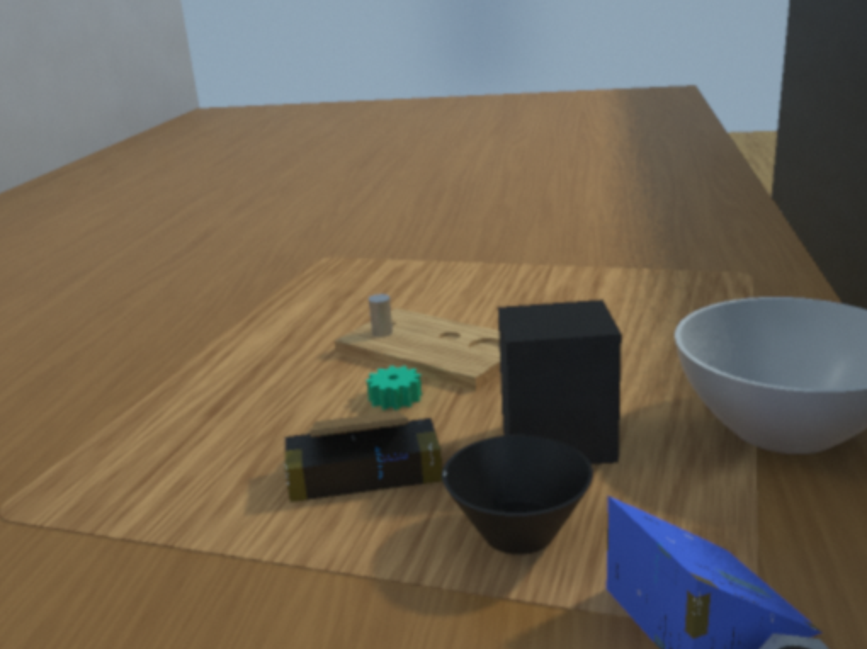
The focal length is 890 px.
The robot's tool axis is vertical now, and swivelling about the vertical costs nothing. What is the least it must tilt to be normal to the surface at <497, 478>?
62 degrees

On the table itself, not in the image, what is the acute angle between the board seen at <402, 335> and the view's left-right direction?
37 degrees

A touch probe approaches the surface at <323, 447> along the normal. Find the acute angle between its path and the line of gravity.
0 degrees

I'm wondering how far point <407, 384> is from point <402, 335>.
0.10 m

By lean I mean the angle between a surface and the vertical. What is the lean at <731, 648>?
0 degrees

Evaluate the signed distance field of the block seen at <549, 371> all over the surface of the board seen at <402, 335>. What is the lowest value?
0.06 m

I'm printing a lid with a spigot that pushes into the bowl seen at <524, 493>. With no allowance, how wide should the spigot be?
0.08 m

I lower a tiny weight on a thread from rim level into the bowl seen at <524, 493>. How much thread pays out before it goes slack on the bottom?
0.03 m

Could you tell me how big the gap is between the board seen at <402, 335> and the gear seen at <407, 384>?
0.02 m

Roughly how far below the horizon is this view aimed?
23 degrees

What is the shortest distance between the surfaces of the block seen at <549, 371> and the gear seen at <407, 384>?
0.07 m

